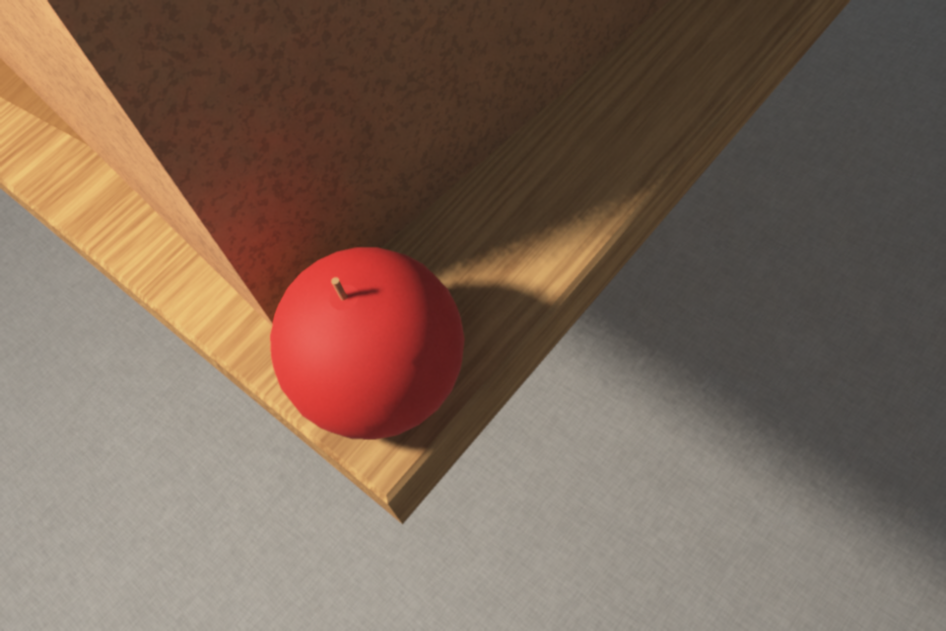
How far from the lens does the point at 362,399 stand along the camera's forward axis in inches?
11.38

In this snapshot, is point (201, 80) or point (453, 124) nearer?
point (201, 80)

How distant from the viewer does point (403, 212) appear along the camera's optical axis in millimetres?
374

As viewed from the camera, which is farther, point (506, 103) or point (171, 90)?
point (506, 103)

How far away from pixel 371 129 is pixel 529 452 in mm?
733

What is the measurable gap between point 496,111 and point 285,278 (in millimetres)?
115

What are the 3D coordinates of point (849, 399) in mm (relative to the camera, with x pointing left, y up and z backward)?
(-420, -94, -994)

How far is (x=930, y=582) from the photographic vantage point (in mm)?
887

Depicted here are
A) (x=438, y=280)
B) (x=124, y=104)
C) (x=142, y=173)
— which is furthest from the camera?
(x=142, y=173)

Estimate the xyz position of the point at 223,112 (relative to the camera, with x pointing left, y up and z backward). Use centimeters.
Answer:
(7.8, 6.3, -27.7)

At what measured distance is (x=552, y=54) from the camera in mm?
383

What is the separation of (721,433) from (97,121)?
813mm

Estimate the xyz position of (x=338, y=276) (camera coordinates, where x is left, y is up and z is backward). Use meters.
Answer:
(0.045, 0.013, -0.297)

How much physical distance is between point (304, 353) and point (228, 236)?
0.054 m

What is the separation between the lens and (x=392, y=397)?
0.954 feet

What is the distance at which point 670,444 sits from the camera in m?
1.000

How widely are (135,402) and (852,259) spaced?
90.9 centimetres

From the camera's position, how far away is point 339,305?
29.0cm

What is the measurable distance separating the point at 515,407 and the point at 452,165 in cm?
69.6

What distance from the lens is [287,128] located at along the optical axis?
30.0 centimetres

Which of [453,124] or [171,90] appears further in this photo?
[453,124]

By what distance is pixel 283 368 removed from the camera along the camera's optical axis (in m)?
0.298

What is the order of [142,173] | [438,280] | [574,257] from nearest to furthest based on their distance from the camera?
[438,280]
[142,173]
[574,257]
